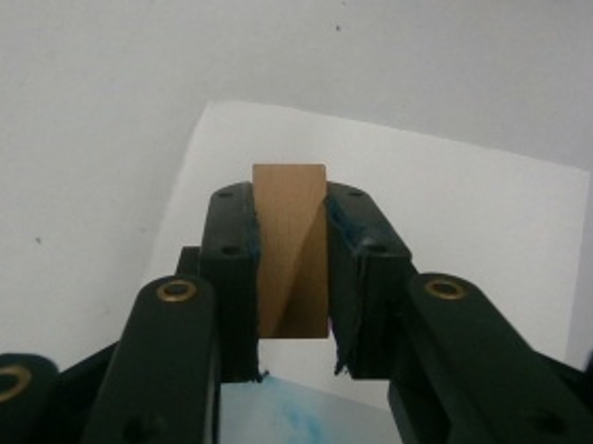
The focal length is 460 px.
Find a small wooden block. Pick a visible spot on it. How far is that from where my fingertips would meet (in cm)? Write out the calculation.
Where the fingertips would meet: at (283, 233), depth ≈ 10.8 cm
Small wooden block: at (289, 184), depth ≈ 10.1 cm
Ahead = object depth - fingertip depth = 10.1 - 10.8 = -0.7 cm
Right of the fingertips ≈ 0.1 cm
Down from the fingertips ≈ -1.0 cm
Distance = sqrt(ahead^2 + right^2 + down^2) = sqrt((-0.7)^2 + 0.1^2 + (-1.0)^2) = 1.2 cm
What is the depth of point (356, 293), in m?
0.083
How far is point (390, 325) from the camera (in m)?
0.085
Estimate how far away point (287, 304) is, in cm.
10.1
